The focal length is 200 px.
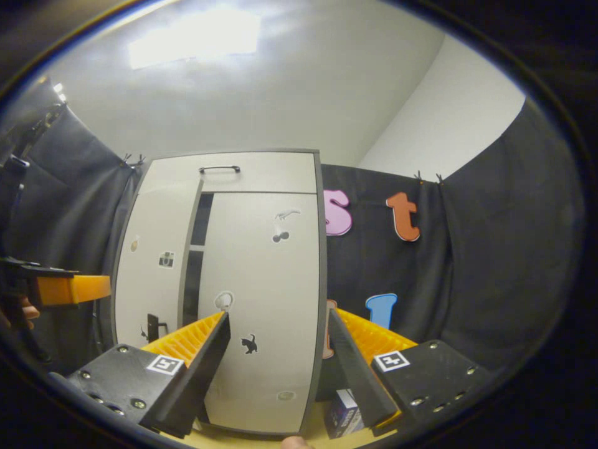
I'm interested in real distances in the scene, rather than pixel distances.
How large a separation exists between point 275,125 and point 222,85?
1.978 ft

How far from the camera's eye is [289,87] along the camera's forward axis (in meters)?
1.108

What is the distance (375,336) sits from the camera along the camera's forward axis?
95 millimetres

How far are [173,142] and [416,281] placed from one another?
212.3 centimetres

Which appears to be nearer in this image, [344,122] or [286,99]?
[286,99]

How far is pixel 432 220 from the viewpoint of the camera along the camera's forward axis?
2.716 feet

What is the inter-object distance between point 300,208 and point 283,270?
150 mm

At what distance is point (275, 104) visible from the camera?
1249mm

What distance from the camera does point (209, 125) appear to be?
4.365 ft

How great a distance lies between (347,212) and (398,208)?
267mm

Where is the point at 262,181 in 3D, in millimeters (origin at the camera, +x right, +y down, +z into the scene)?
(-82, -112, 439)

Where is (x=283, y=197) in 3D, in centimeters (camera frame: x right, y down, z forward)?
(-3.4, -6.5, 42.3)

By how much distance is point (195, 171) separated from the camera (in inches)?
16.83

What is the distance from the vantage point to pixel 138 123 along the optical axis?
105.7cm

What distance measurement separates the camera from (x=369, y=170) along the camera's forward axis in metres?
0.930

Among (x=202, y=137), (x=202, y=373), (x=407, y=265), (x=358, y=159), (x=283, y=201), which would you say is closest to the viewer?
(x=202, y=373)

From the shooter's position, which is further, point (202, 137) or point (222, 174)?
point (202, 137)
